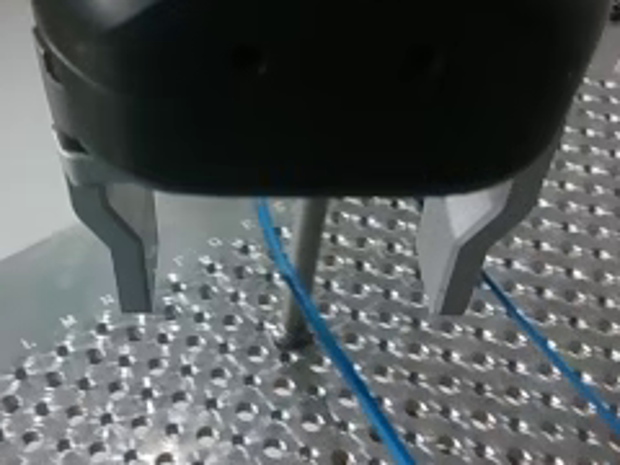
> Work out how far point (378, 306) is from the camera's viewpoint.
Looking through the camera, point (378, 306) is about 37.0 cm away.
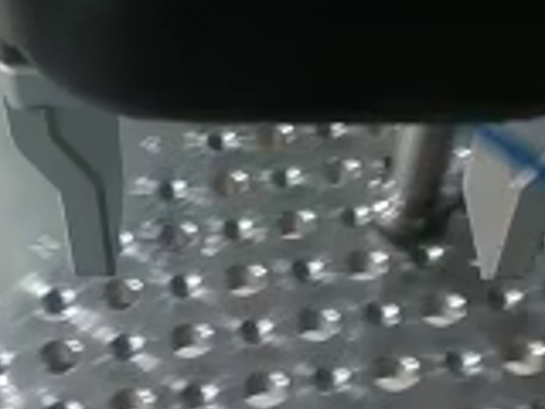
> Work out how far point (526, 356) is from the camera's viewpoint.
Looking through the camera, point (526, 356) is about 22.8 cm away.
